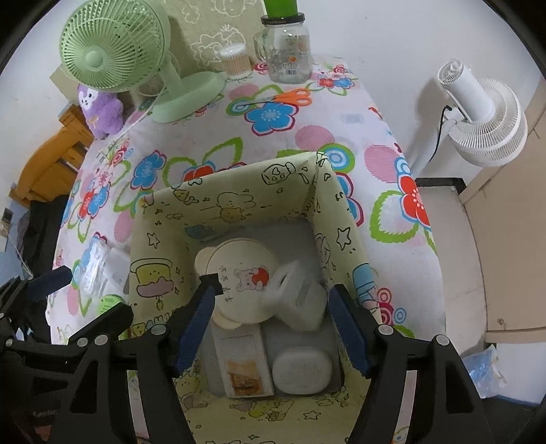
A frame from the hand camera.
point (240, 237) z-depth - 21.5 centimeters
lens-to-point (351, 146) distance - 25.0 centimeters
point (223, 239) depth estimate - 21.8 centimeters
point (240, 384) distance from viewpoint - 15.0 centimeters
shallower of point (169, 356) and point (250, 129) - point (169, 356)
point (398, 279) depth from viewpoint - 18.6 centimeters
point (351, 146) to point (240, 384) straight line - 30.1 centimeters
